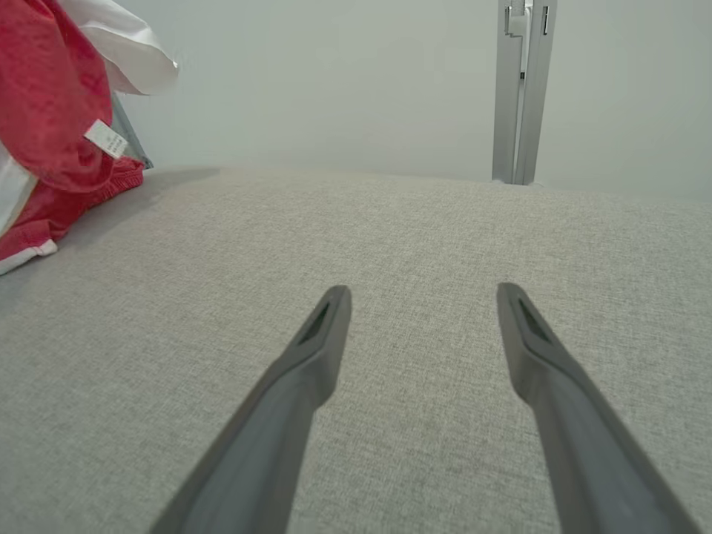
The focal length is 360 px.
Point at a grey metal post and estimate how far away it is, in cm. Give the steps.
Pixel: (523, 89)
Edge pixels: (495, 90), (545, 92)
Span in the image = √((545 - 495)² + (92 - 90)²) = 50 px
Physical span ≈ 7.6 cm
Distance from the camera = focal length · physical span / span in the image = 360 · 7.6 / 50 = 54.7 cm
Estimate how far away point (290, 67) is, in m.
0.696
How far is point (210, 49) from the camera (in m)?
0.740
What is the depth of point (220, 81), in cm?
77.6
